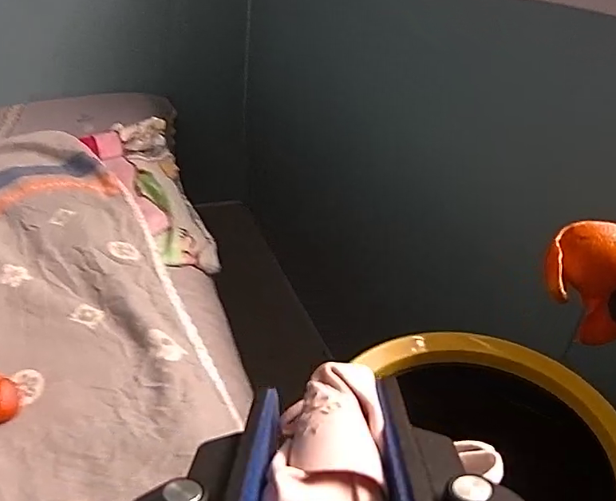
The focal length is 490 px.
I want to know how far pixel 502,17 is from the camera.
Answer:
That's 0.525 m.
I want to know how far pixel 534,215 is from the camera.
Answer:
That's 0.531 m.
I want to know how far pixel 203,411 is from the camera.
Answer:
That's 0.410 m.
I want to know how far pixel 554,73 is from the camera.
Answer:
That's 0.467 m.
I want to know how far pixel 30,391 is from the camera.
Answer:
That's 0.415 m.
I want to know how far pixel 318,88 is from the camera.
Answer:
That's 1.097 m.
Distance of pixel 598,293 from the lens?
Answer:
Somewhere near 0.194 m.
